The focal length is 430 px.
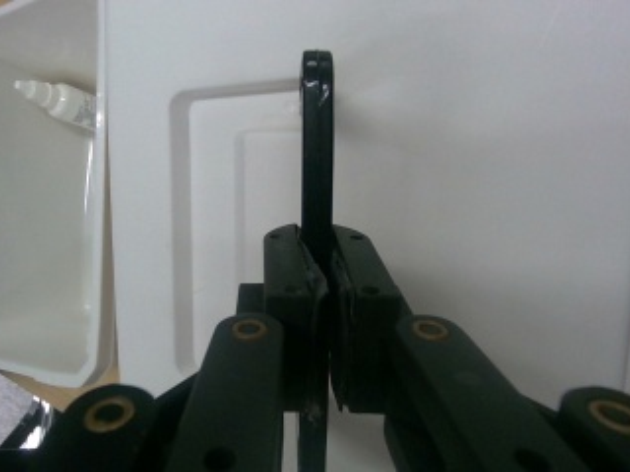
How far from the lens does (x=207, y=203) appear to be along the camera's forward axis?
19.0 centimetres

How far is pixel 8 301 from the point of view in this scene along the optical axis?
350 mm

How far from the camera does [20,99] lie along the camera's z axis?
348 millimetres

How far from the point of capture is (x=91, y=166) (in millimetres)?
406

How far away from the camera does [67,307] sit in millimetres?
390

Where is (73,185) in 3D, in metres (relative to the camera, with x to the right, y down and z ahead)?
(-0.235, -0.049, 0.395)

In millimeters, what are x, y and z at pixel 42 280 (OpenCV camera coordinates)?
(-252, 41, 373)

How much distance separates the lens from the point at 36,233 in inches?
14.47

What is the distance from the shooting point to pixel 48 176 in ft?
1.225

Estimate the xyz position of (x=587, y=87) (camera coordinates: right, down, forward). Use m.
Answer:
(0.080, -0.044, 0.133)

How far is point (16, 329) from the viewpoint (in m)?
0.349

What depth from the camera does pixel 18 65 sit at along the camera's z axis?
0.343 m
